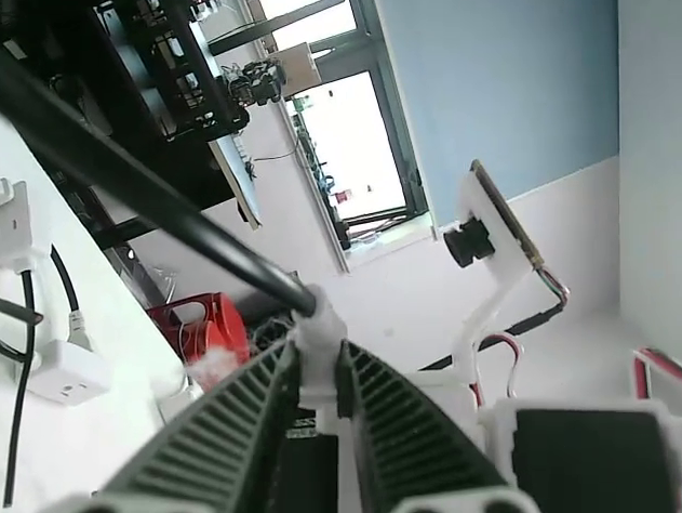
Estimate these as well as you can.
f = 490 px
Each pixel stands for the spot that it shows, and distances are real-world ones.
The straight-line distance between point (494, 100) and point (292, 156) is 3 feet.
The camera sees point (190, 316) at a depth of 7 feet.
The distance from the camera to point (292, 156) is 7 feet.
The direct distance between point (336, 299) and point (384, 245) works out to 1 foot.
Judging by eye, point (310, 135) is 7 feet from the camera.
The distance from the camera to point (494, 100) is 7 feet.
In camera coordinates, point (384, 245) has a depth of 8 feet.
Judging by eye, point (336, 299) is 8 feet from the camera.
